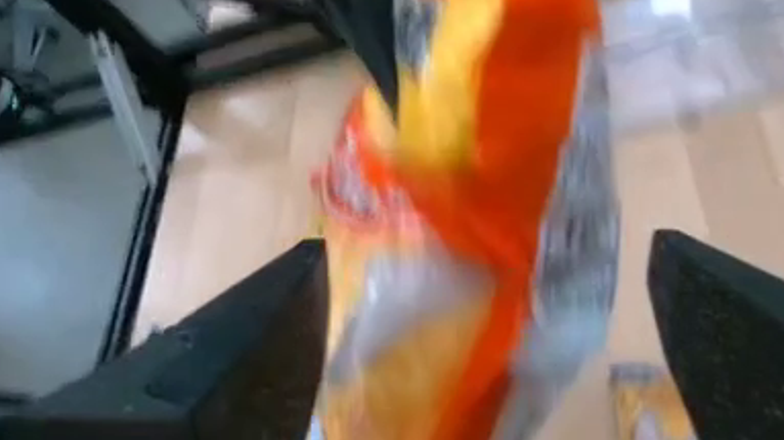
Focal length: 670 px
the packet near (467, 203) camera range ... 10 centimeters
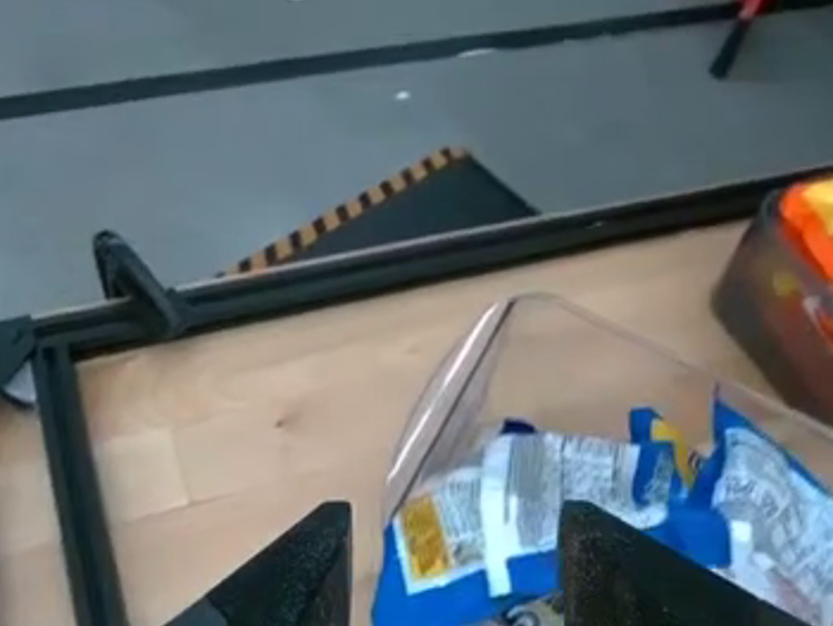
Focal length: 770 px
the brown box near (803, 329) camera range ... 45 centimeters
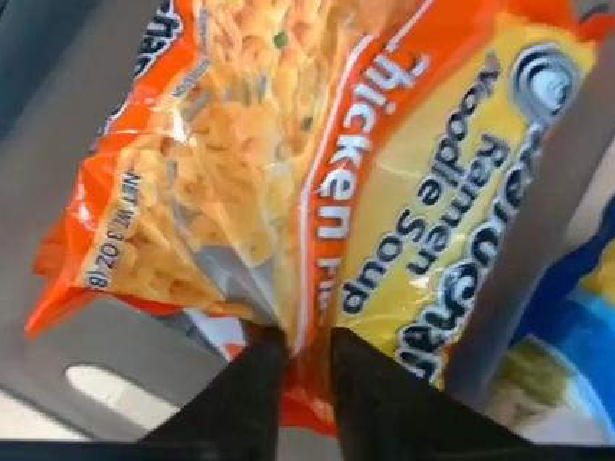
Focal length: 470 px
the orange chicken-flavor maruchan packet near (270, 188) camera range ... 10 centimeters
